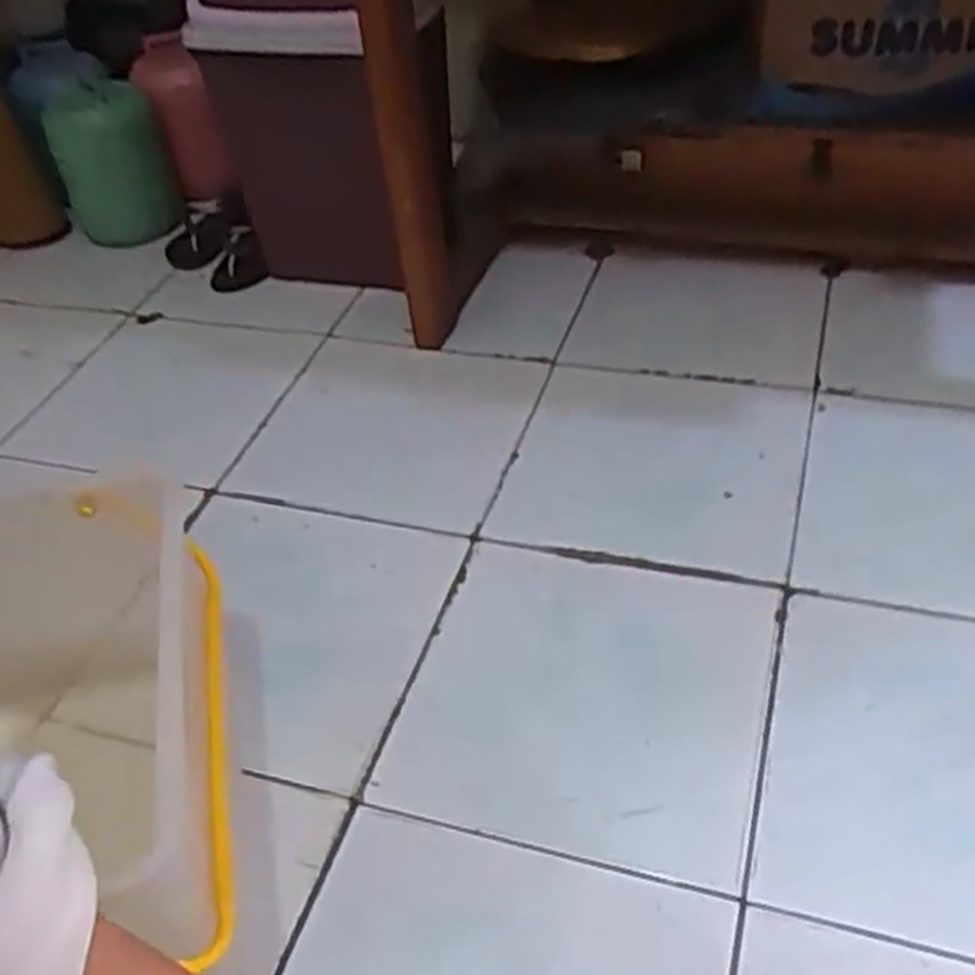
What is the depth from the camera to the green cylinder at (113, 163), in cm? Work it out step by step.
Edge pixels: (85, 84), (142, 245)
Actual size parallel to the image plane ≈ 23.4 cm
Size in pixels = sqrt((142 - 85)^2 + (245 - 84)^2) = 171 px
Focal length ≈ 1010 px
Distance from the camera = focal length * actual size / size in pixels = 1010 * 23.4 / 171 = 138.2 cm
